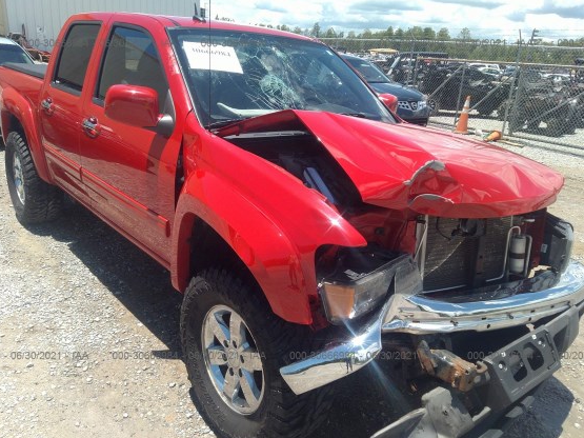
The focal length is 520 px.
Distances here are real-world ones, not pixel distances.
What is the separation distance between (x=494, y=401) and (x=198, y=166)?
1.69 metres

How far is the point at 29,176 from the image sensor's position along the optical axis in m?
4.86

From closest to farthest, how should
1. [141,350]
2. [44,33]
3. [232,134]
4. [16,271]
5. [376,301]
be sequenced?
[376,301]
[232,134]
[141,350]
[16,271]
[44,33]

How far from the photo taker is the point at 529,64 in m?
11.1

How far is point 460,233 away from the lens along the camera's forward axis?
2.35 m

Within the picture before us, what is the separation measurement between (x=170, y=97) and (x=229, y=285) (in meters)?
1.21

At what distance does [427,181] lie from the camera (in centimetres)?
208

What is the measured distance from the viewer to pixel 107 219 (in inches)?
149

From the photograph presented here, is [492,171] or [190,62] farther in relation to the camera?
[190,62]

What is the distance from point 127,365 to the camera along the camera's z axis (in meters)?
3.14

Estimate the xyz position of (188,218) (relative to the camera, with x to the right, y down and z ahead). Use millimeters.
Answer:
(-520, -2, 2640)

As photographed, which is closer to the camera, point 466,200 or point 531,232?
point 466,200

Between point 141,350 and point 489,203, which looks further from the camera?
point 141,350

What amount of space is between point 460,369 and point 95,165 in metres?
2.80

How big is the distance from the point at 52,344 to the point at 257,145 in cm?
185

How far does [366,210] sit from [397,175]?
0.28m

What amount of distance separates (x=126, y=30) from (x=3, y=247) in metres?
2.40

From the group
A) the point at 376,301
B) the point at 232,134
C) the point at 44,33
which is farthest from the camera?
the point at 44,33

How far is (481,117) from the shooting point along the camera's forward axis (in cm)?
1566

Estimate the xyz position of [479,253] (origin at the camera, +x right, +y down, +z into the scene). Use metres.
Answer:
(0.88, 0.16, 2.49)

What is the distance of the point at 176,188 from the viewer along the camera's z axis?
9.29ft

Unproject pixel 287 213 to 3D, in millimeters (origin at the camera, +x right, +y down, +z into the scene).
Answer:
(-17, -23, 2069)

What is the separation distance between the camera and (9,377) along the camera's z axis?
2972mm
